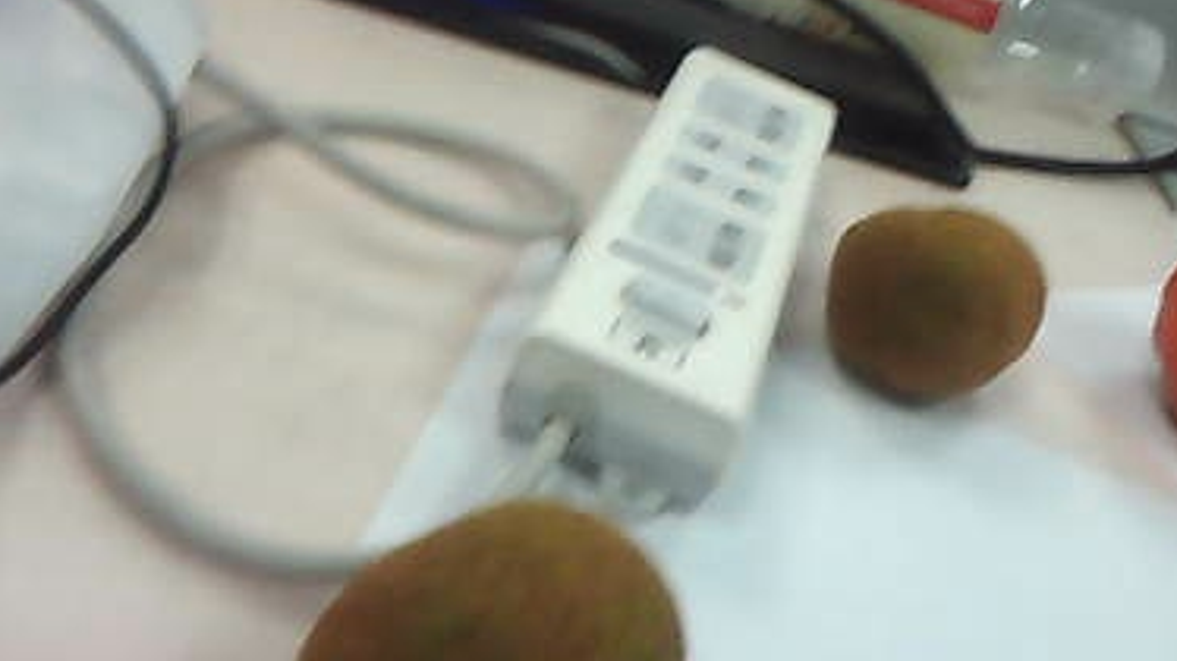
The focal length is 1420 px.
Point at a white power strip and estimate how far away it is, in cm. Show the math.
Location: (649, 344)
Edges: (588, 232), (779, 314)
Apparent size = sqrt((779 - 588)**2 + (314 - 232)**2) = 208 px
Real size ~ 5.3 cm
Distance from the camera = focal length * real size / apparent size = 1420 * 5.3 / 208 = 36.2 cm
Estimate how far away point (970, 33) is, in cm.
60.9
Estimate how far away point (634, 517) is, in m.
0.339
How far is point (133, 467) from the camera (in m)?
0.290
